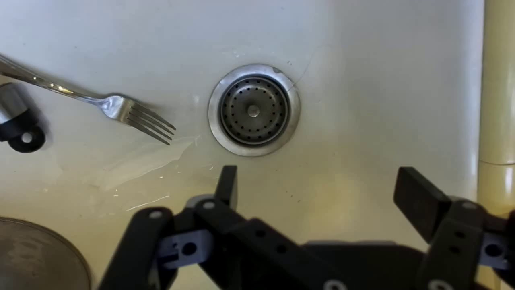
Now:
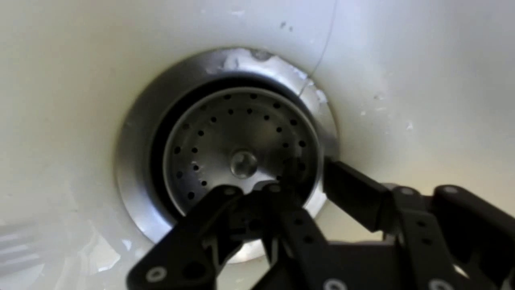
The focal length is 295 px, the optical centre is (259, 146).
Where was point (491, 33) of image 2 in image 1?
[377, 87]
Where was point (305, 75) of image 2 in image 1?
[292, 83]
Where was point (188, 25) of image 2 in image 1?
[253, 53]
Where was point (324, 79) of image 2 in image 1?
[300, 87]
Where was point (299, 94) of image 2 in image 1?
[287, 90]
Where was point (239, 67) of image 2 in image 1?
[267, 73]
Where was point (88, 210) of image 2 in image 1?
[194, 112]
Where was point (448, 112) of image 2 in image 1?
[351, 117]
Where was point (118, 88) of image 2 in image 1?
[221, 69]
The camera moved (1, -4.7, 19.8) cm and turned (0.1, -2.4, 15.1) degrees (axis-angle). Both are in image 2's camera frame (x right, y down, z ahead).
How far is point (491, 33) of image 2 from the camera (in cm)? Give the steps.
Same point in image 1: (377, 87)
Lens distortion: small
With the camera's turn undone = (377, 87) rotated by (-0.1, 2.4, -15.1) degrees = (372, 56)
Parallax in x = 372 − 491 = -119 px
Pixels from centre = 372 − 259 = 113 px
Depth = (focal length × move right − pixels from centre × move ahead) ÷ parallax = (295 × 1 − 113 × 19.8) ÷ (-119) = (295 − 2237.4) ÷ (-119) = -1942.4 ÷ (-119) = 16.3 cm
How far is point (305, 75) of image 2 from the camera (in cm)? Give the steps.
Same point in image 1: (292, 83)
Lens distortion: small
With the camera's turn undone = (292, 83) rotated by (-0.1, 2.4, -15.1) degrees = (287, 75)
Parallax in x = 287 − 305 = -18 px
Pixels from centre = 287 − 259 = 28 px
Depth = (focal length × move right − pixels from centre × move ahead) ÷ parallax = (295 × 1 − 28 × 19.8) ÷ (-18) = (295 − 554.4) ÷ (-18) = -259.4 ÷ (-18) = 14.4 cm
